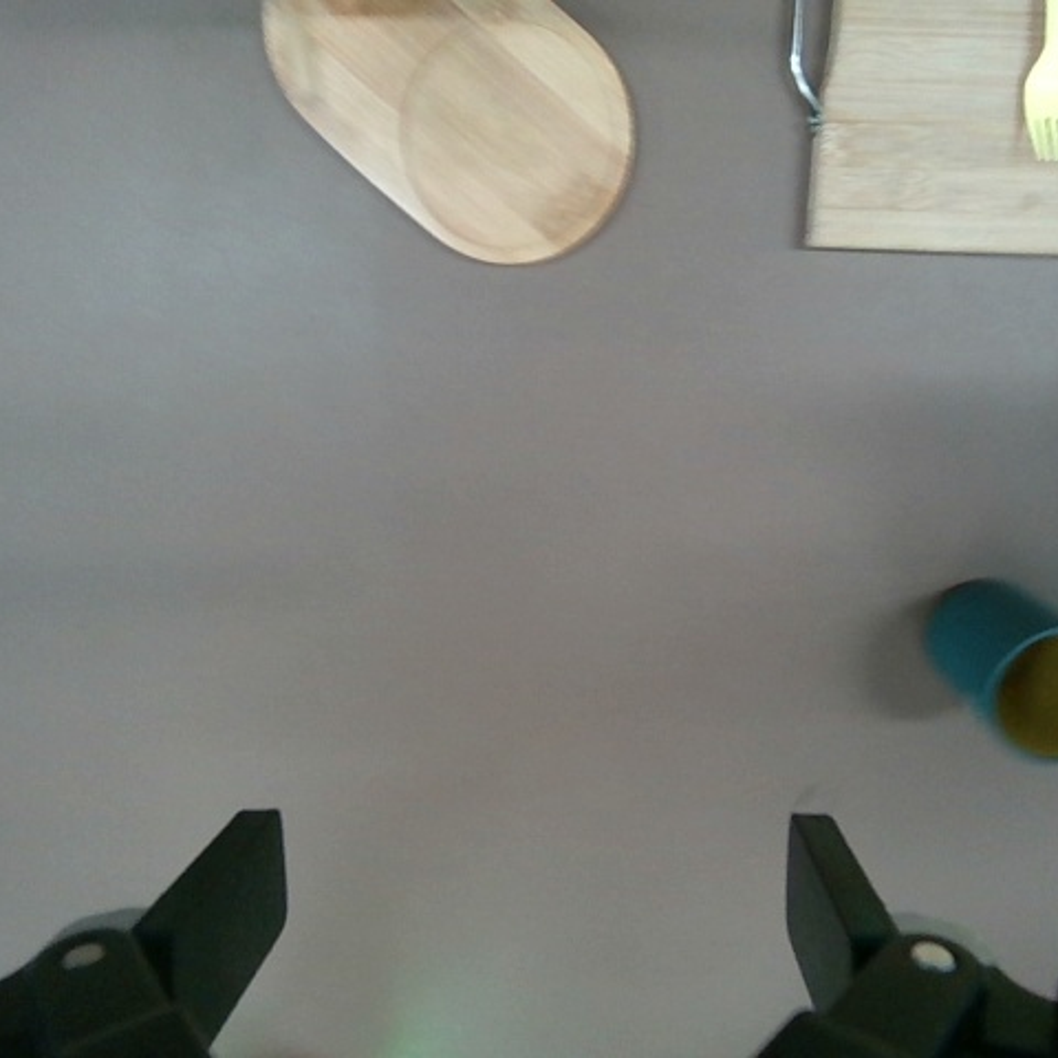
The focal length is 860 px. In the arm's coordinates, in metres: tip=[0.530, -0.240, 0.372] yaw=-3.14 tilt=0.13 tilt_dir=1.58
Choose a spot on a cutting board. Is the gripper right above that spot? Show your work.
Cutting board: pixel (481, 111)
Going straight down, the gripper lands at: (571, 506)
Error right in the picture ≈ -0.045 m
Error up in the picture ≈ 0.229 m
Picture right, in the arm's axes = (cos(yaw), sin(yaw)) = (cos(-3.14), sin(-3.14)) = (-1.000, -0.002)
Picture up, in the arm's axes = (-sin(yaw), cos(yaw)) = (0.002, -1.000)
Move = error right × picture right + error up × picture up = -0.045 × (-1.000, -0.002) + 0.229 × (0.002, -1.000) = (0.045, -0.229) m
New position = tip + move = (0.530, -0.240) + (0.045, -0.229) = (0.575, -0.469) m
Length of the move = √(0.045² + (-0.229)²) = 0.233 m
Lined up (within 0.02 m)? 0.233 ≥ 0.02, so no
